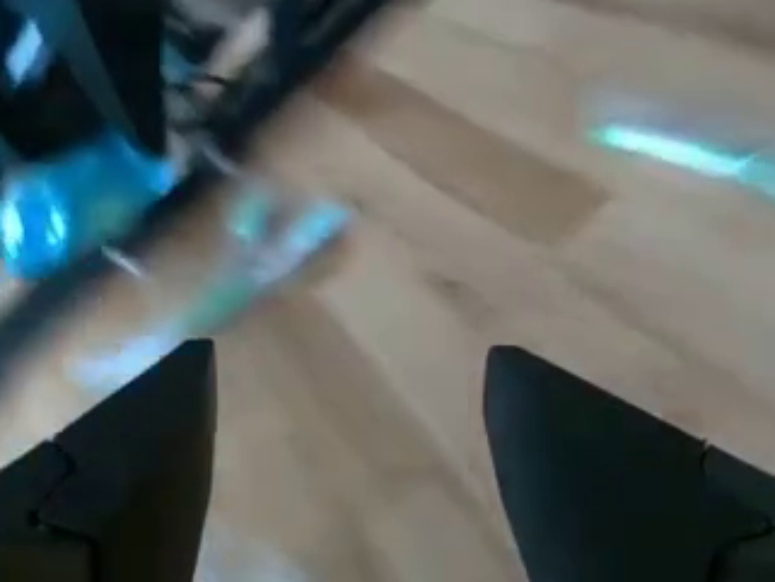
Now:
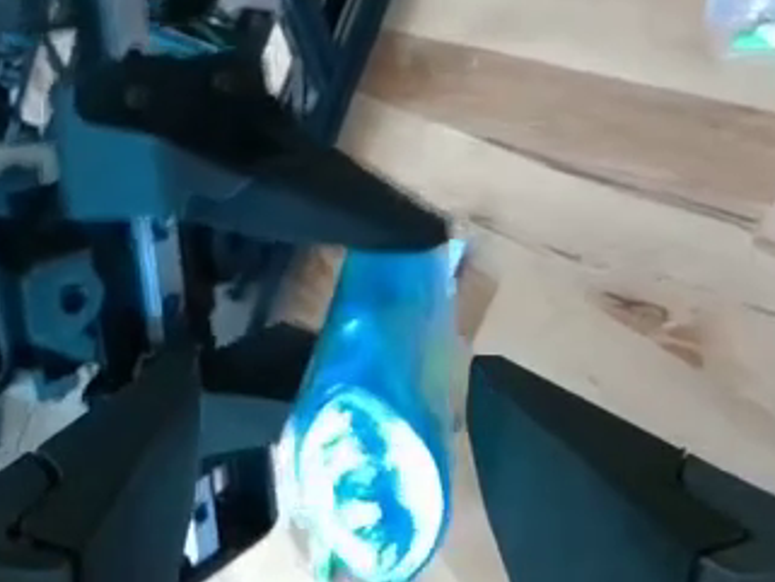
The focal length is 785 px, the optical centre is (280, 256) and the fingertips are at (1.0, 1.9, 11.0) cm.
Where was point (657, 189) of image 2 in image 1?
[493, 211]
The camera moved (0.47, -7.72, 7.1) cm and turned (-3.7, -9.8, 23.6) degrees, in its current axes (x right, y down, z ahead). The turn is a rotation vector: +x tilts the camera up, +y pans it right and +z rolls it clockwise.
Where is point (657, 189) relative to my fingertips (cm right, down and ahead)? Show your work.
Match in image 1: (493, 211)
Lens distortion: small
With the camera's turn undone = (493, 211) rotated by (3.7, 9.8, -23.6) degrees = (594, 41)
Parallax in y = 41 - 189 = -148 px
Pixels from centre = 41 - 256 = -215 px
Depth = (focal length · move down - pixels from centre · move ahead) / parallax = (785 · (-7.72) - (-215) · 7.1) / (-148) = (-6060.2 - (-1526.5)) / (-148) = -4533.7 / (-148) = 30.6 cm
Right of the camera = (x - centre x) · depth / focal length = (657 - 280) · 30.6 / 785 = 14.7 cm
Down from the camera = (y - centre y) · depth / focal length = (189 - 256) · 30.6 / 785 = -2.6 cm
From the fingertips = (right, down, depth) - fingertips = (14.7, -2.6, 30.6) - (1.0, 1.9, 11.0) = (13.7, -4.5, 19.6) cm
Would the fingertips close on that exact spot? no
